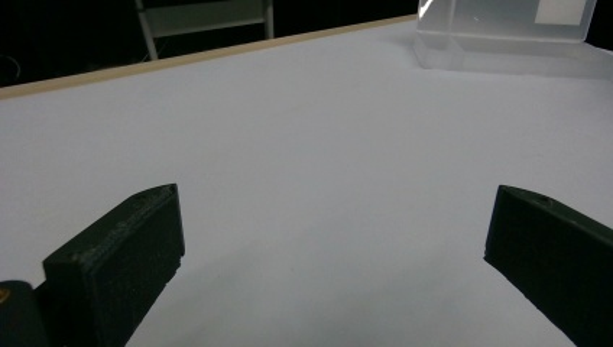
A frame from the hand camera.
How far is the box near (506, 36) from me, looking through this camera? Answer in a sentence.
It's 41.0 cm away.
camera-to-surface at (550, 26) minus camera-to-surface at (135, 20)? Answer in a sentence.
Depth difference is -62.8 cm.
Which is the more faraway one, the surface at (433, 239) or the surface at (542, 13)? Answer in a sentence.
The surface at (542, 13) is the more distant one.
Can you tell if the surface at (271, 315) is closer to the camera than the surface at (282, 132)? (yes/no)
yes
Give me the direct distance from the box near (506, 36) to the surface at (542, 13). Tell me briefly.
About 4.5 cm apart.
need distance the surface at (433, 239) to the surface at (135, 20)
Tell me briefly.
Roughly 119.6 cm.
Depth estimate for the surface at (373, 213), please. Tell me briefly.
18.9 cm.
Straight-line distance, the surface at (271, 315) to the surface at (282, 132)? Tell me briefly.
Straight line: 15.0 cm.
